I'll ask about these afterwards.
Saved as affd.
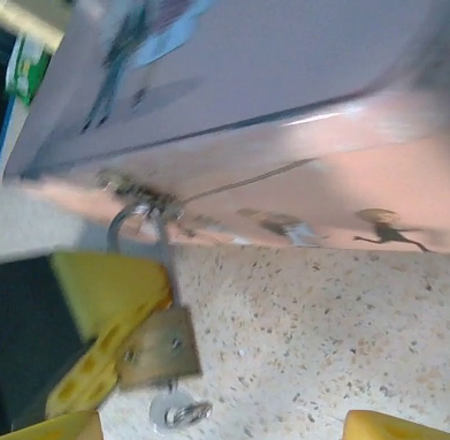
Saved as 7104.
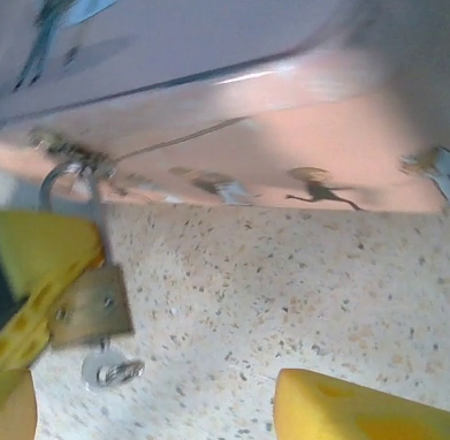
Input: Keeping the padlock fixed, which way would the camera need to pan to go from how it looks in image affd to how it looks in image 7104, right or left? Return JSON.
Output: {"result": "right"}
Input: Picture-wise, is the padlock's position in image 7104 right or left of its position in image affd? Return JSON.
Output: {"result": "left"}
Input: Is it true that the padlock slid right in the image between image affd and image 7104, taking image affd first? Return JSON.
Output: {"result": "no"}
